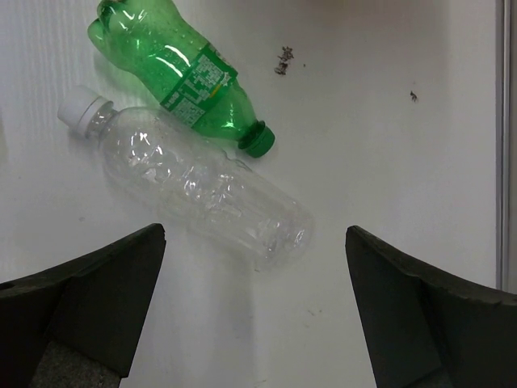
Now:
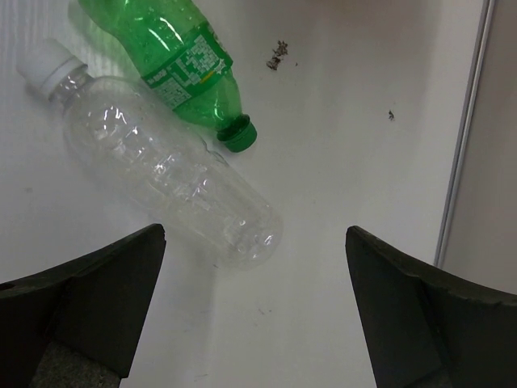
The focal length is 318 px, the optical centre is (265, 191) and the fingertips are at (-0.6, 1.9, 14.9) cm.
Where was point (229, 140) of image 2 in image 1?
[248, 146]
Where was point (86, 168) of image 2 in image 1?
[124, 192]
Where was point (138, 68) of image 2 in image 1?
[156, 96]
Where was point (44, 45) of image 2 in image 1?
[74, 91]
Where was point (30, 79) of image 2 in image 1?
[68, 123]
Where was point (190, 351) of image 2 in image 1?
[244, 357]
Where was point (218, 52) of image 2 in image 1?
[222, 66]
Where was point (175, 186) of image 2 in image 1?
[204, 197]
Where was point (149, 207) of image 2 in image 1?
[184, 219]
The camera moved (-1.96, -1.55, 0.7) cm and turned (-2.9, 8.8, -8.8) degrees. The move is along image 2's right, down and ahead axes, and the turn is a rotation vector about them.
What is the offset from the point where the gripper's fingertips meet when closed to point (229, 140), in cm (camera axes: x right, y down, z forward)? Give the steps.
Match in image 1: (248, 146)
Lens distortion: small
Without the rotation = (248, 146) rotated by (2.9, -8.8, 8.8) degrees = (207, 123)
Shift in x = 207 - 229 = -22 px
Pixels from centre = 207 - 265 = -58 px
Depth = (focal length * move right - pixels from centre * move ahead) / shift = (318 * (-1.96) - (-58) * 0.7) / (-22) = (-623.28 - (-40.6)) / (-22) = -582.68 / (-22) = 26.5 cm
Right of the camera = (x - centre x) * depth / focal length = (229 - 265) * 26.5 / 318 = -3.0 cm
Down from the camera = (y - centre y) * depth / focal length = (140 - 191) * 26.5 / 318 = -4.2 cm
From the fingertips = (right, down, depth) - fingertips = (-3.0, -4.2, 26.5) - (-0.6, 1.9, 14.9) = (-2.4, -6.1, 11.6) cm
Is that point where the fingertips would close? no
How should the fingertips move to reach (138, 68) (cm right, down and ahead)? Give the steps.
Match in image 1: (156, 96)
Lens distortion: small
Without the rotation = (156, 96) rotated by (2.9, -8.8, 8.8) degrees = (114, 50)
Shift in x = 114 - 138 = -24 px
Pixels from centre = 114 - 265 = -151 px
Depth = (focal length * move right - pixels from centre * move ahead) / shift = (318 * (-1.96) - (-151) * 0.7) / (-24) = (-623.28 - (-105.7)) / (-24) = -517.58 / (-24) = 21.6 cm
Right of the camera = (x - centre x) * depth / focal length = (138 - 265) * 21.6 / 318 = -8.6 cm
Down from the camera = (y - centre y) * depth / focal length = (68 - 191) * 21.6 / 318 = -8.4 cm
From the fingertips = (right, down, depth) - fingertips = (-8.6, -8.4, 21.6) - (-0.6, 1.9, 14.9) = (-8.0, -10.3, 6.7) cm
Is that point where the fingertips would close? no
